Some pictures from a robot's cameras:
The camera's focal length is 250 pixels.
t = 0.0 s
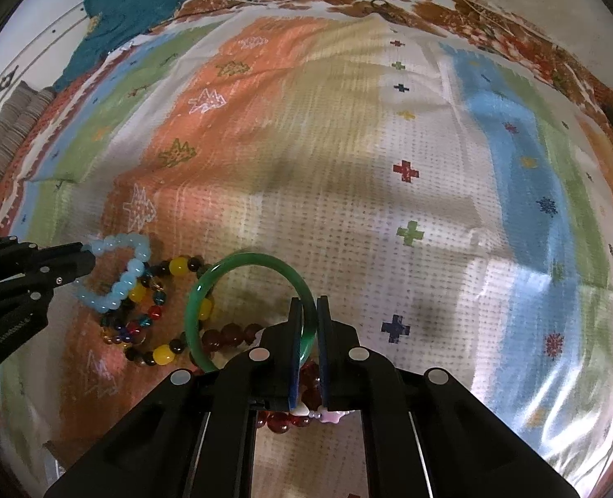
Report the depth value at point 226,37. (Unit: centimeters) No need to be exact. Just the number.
27
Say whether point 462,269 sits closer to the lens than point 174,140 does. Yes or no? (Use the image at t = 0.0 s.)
yes
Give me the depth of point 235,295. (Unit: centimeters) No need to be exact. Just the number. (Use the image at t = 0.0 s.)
14
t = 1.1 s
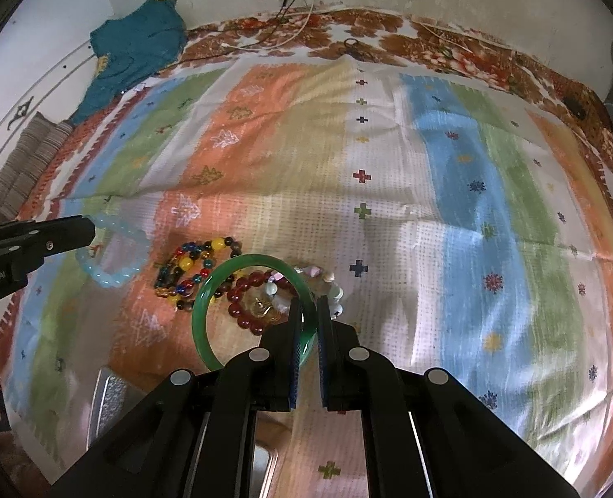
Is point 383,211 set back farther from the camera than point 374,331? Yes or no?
yes
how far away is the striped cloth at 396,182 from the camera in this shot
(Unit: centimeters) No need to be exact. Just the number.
26
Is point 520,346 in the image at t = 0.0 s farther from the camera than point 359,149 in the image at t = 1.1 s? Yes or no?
no
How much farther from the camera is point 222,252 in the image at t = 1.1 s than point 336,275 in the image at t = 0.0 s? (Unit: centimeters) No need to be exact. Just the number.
10
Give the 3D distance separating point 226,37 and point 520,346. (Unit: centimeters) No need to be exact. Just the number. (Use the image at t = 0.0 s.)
49
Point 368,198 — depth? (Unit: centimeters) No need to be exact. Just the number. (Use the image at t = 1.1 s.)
24
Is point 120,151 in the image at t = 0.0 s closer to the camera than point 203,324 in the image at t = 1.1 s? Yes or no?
no
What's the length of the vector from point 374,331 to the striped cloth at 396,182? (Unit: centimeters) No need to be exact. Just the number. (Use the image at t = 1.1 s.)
16
